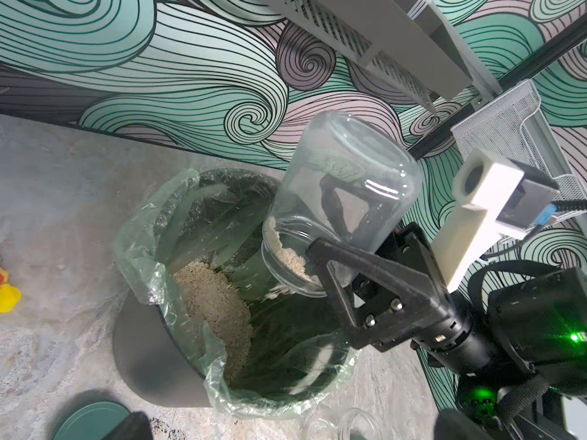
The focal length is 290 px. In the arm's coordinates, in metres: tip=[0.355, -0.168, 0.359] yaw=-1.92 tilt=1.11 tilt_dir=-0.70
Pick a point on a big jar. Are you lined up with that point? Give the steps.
Big jar: at (349, 173)
Spot straight below the gripper: (126, 431)
Gap right in the picture ≈ 0.032 m
Gap up in the picture ≈ 0.116 m
Picture right, in the arm's axes = (cos(yaw), sin(yaw)) = (cos(-1.92), sin(-1.92)) = (-0.342, -0.940)
Picture up, in the arm's axes = (-sin(yaw), cos(yaw)) = (0.940, -0.342)
Move = gap right * picture right + gap up * picture up = 0.032 * (-0.342, -0.940) + 0.116 * (0.940, -0.342) = (0.098, -0.070) m
Target = tip + move = (0.355, -0.168) + (0.098, -0.070) = (0.453, -0.238) m
Length of the move = sqrt(0.098^2 + (-0.070)^2) = 0.120 m
Lined up (within 0.02 m)? 0.120 >= 0.02, so no
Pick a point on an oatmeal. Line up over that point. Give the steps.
Oatmeal: at (216, 306)
Spot straight below the gripper: (126, 431)
Gap right in the picture ≈ 0.068 m
Gap up in the picture ≈ 0.144 m
Picture right, in the arm's axes = (cos(yaw), sin(yaw)) = (cos(-1.92), sin(-1.92)) = (-0.342, -0.940)
Picture up, in the arm's axes = (-sin(yaw), cos(yaw)) = (0.940, -0.342)
Move = gap right * picture right + gap up * picture up = 0.068 * (-0.342, -0.940) + 0.144 * (0.940, -0.342) = (0.112, -0.113) m
Target = tip + move = (0.355, -0.168) + (0.112, -0.113) = (0.467, -0.281) m
Length of the move = sqrt(0.112^2 + (-0.113)^2) = 0.159 m
Lined up to begin with (within 0.02 m)? 0.159 >= 0.02, so no
